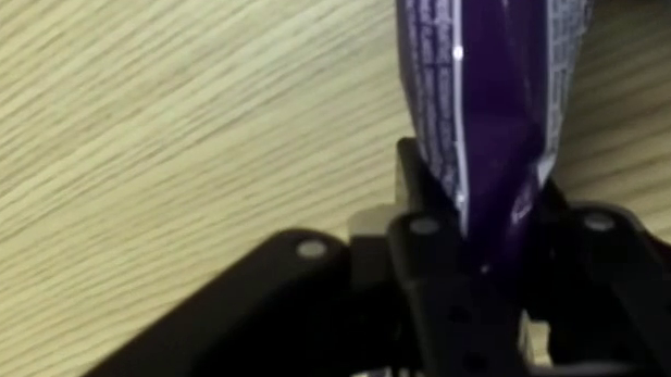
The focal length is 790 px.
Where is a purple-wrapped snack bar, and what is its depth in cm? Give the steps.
Location: (505, 5)
Opposite edges: (398, 53), (585, 29)
Size in pixels = √((585 - 398)² + (53 - 29)²) = 189 px
Actual size ≈ 3.1 cm
Depth = focal length × actual size / size in pixels = 790 × 3.1 / 189 = 13.0 cm
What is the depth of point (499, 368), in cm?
8.5
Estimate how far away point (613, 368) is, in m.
0.095
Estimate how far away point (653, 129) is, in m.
0.183
